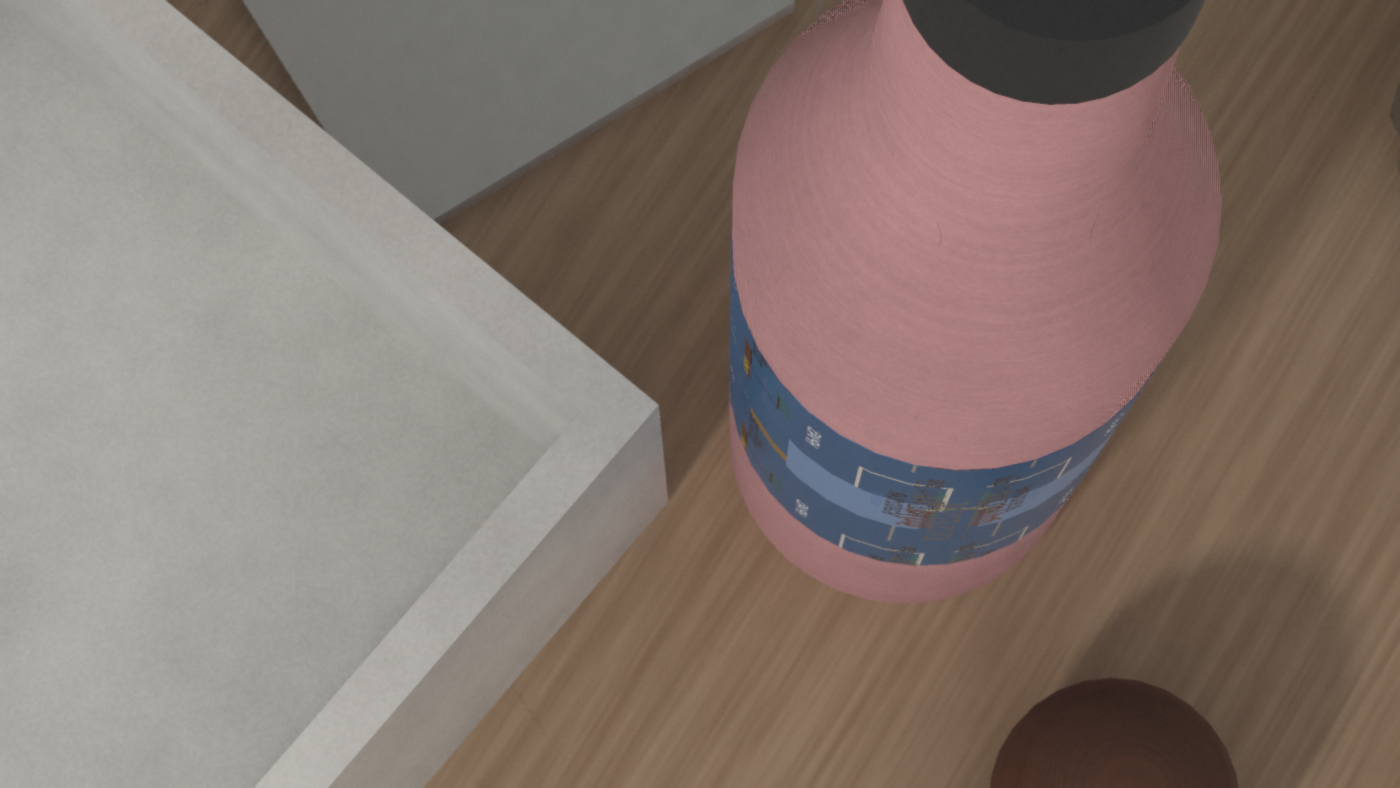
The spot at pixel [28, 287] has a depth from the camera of 47 cm.
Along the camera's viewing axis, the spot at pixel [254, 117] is 40 cm out.
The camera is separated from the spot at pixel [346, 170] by 40 cm.
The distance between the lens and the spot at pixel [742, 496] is 46 cm.
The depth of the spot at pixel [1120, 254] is 30 cm.
